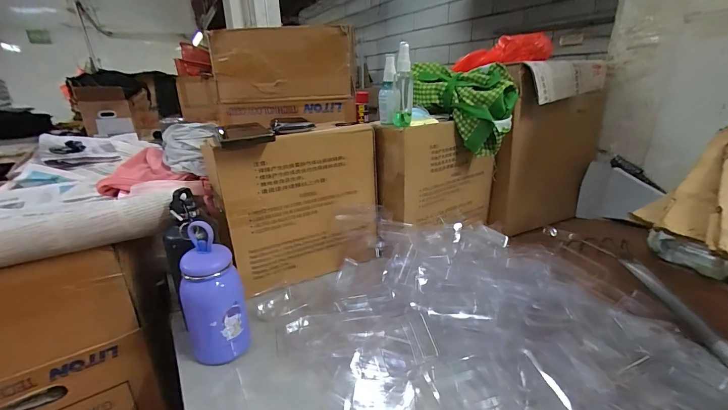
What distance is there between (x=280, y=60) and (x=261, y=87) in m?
0.07

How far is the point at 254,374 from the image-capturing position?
0.44 m

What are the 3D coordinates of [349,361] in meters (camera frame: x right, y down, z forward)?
(-0.020, 0.205, 0.442)

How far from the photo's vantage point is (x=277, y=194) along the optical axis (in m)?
0.57

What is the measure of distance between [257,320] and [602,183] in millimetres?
873

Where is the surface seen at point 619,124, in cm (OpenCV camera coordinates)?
(65.8, -20.8, 86.8)

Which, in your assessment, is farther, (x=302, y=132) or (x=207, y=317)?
(x=302, y=132)

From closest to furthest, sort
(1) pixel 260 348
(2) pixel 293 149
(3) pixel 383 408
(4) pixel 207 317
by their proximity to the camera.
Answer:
(3) pixel 383 408 < (4) pixel 207 317 < (1) pixel 260 348 < (2) pixel 293 149

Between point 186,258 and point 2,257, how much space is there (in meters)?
0.23

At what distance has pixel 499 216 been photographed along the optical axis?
80.6 cm

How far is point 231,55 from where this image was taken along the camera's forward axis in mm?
762

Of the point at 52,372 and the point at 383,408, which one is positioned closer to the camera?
the point at 383,408

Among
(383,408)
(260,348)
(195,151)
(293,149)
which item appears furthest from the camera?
(195,151)

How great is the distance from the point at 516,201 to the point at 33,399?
0.96 m

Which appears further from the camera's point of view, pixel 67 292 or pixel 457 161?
pixel 457 161

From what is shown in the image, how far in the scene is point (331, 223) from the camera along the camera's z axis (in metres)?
0.64

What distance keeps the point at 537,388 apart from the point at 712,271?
1.629 feet

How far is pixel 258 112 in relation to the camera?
80.5 centimetres

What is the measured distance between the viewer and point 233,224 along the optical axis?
551 mm

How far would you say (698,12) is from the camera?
2.278ft

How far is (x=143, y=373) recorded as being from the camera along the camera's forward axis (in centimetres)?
57.1

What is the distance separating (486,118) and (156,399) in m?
0.78

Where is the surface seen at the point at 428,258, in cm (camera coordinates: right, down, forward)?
(9.9, 8.3, 51.9)
